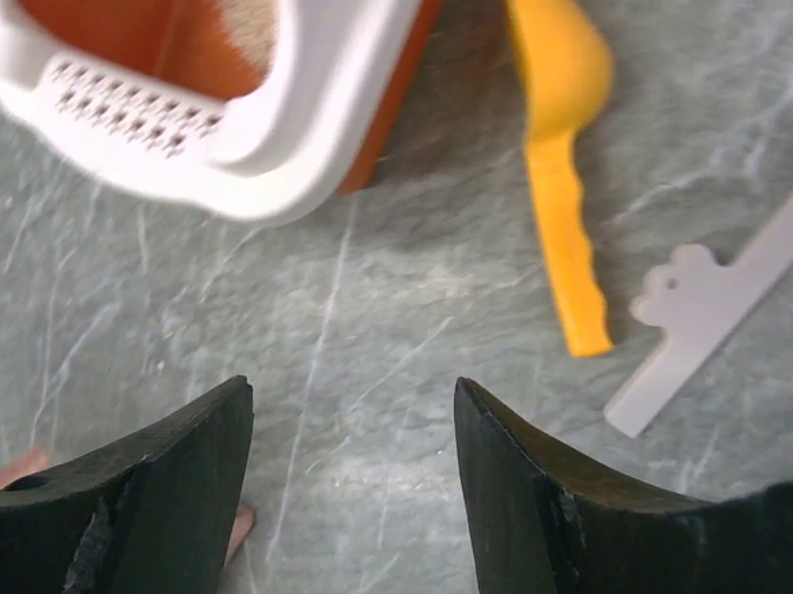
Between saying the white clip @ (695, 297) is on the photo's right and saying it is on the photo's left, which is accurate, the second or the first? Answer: the first
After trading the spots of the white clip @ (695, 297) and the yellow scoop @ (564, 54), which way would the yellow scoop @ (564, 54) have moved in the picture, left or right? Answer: right
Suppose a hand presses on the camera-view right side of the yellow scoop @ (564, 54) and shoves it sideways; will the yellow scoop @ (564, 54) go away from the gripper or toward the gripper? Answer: toward the gripper
